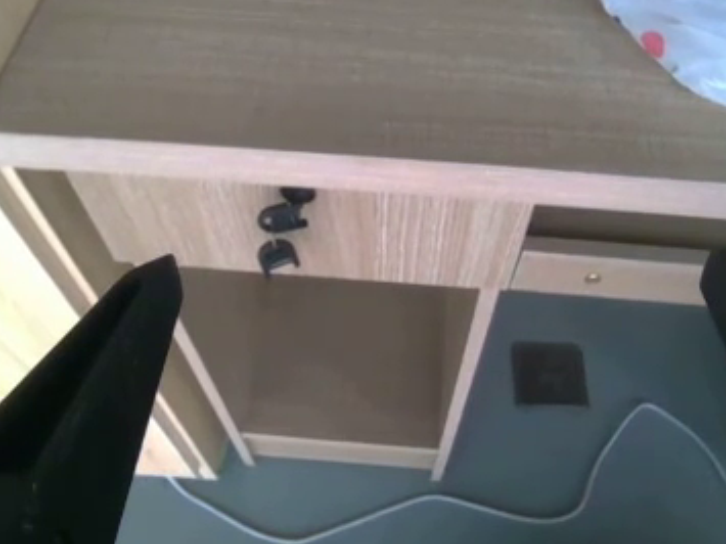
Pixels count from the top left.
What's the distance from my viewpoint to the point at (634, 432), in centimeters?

103.9 cm

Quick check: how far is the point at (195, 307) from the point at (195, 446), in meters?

0.286 m

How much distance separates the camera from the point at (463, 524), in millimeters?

964 mm

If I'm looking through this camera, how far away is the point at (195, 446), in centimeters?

84.8 cm

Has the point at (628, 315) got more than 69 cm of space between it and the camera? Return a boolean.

True

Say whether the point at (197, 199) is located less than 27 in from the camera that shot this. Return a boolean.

True

